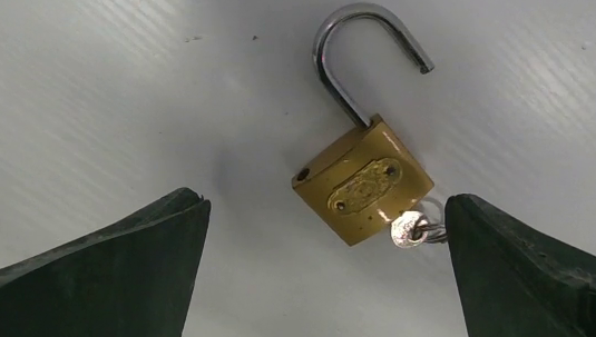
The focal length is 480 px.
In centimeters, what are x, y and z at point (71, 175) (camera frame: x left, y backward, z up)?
(7.6, -16.7, -0.2)

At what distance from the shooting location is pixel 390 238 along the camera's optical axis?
0.180m

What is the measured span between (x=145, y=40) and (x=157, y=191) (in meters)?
0.053

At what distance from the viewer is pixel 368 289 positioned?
7.52 inches

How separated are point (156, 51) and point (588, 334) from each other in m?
0.130

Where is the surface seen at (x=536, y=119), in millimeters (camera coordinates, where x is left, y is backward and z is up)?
(-81, -157, 17)

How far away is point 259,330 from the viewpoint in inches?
7.90

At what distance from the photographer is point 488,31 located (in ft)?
0.469

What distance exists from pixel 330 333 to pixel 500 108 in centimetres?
11.3

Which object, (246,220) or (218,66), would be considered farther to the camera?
(246,220)

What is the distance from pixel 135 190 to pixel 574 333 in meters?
0.140

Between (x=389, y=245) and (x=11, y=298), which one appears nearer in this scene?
(x=11, y=298)

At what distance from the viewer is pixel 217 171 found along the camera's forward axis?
0.545 feet

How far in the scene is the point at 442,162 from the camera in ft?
0.540

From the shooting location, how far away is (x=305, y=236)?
0.179m

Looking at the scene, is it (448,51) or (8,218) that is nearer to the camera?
(448,51)

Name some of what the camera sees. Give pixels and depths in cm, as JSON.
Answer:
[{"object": "brass padlock", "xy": [361, 181], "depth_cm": 15.6}, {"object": "key", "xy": [410, 229], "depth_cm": 17.5}]

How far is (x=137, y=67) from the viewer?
149 millimetres
